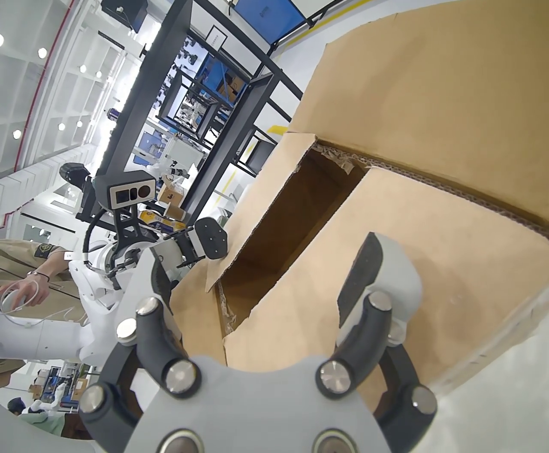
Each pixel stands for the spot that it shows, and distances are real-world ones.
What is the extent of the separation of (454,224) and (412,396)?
86 millimetres

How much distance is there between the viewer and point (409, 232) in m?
0.12

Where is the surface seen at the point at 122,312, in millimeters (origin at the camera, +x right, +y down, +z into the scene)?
(-58, 33, 78)

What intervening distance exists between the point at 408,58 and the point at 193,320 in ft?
1.17

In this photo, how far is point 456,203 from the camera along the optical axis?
106 millimetres

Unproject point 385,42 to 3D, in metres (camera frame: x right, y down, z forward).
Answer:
(0.104, -0.170, 0.176)

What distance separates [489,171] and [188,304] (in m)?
0.35

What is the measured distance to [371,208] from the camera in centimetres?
14.8

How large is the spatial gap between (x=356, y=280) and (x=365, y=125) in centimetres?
14.5

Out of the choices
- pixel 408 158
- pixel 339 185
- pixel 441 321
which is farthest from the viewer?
pixel 339 185

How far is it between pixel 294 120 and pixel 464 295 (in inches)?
10.39

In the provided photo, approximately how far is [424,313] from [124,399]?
5.16 inches

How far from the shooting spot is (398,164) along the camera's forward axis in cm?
13.8

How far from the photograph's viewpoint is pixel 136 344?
0.229ft

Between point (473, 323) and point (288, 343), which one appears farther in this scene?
point (288, 343)

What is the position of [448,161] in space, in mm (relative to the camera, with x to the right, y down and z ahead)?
(98, -36, 111)

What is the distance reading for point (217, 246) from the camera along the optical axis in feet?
0.90

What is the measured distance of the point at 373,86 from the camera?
174mm

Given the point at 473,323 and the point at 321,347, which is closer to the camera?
the point at 473,323

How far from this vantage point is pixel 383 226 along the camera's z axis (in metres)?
0.14

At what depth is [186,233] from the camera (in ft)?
0.92

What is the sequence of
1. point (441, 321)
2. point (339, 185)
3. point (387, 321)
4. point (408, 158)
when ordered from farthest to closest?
1. point (339, 185)
2. point (408, 158)
3. point (441, 321)
4. point (387, 321)

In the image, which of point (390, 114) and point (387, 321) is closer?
point (387, 321)
